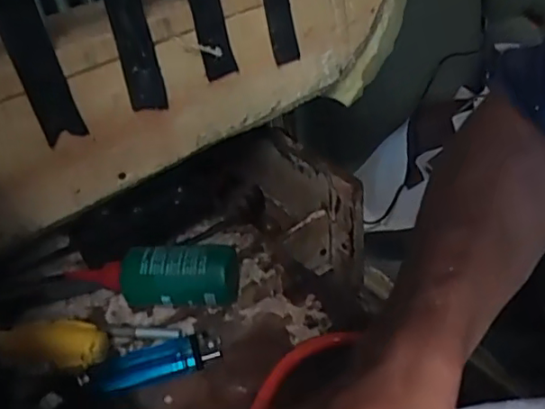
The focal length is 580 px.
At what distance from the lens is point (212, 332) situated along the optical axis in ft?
1.274

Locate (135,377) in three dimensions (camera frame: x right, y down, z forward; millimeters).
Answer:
(-84, 107, 362)

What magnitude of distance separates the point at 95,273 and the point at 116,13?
18.5cm

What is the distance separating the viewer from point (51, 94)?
41.3 centimetres

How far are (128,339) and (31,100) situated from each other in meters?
0.176

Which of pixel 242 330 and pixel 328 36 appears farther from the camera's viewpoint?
pixel 328 36

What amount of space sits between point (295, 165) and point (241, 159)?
77mm

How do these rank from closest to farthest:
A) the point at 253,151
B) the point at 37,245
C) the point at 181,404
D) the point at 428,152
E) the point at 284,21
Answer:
the point at 181,404 → the point at 37,245 → the point at 284,21 → the point at 253,151 → the point at 428,152

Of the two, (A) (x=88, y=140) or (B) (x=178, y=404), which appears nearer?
(B) (x=178, y=404)

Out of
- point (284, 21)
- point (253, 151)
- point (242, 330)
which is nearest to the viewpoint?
point (242, 330)

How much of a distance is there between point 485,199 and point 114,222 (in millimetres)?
287

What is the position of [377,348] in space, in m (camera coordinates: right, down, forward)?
(0.066, 0.090, 0.362)

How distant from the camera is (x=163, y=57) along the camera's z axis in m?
0.457

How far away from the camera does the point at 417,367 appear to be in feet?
0.745

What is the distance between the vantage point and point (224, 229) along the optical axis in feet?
1.526

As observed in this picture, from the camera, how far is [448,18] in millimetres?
1201

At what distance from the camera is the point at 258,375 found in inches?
14.29

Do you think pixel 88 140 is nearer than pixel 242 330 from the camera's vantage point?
No

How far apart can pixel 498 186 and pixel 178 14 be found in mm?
277

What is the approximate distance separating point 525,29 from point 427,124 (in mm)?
281

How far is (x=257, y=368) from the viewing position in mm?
368

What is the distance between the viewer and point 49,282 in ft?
1.386

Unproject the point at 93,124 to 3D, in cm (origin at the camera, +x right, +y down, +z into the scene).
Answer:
(-13.5, -6.0, 44.3)
